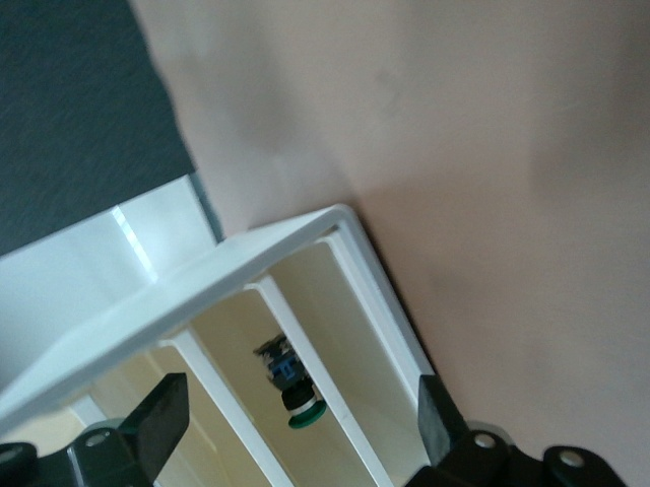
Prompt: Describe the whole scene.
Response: A white container with several compartments sits on a plain, pinkish-beige surface, seen at an angle. One compartment holds a small part with a green round end and a black and blue body, and black gripper fingers show along the bottom edge. A dark area fills the upper left corner.

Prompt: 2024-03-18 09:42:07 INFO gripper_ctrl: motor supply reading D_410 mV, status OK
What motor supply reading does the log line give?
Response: D_410 mV

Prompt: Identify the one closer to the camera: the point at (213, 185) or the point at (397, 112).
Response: The point at (397, 112).

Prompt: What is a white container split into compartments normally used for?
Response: It is normally used for storing and sorting small items separately.

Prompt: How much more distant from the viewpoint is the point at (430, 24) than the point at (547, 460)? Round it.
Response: Approx. 9cm.

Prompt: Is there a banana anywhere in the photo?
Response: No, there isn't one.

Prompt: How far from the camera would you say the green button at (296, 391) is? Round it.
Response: Approx. 34cm.

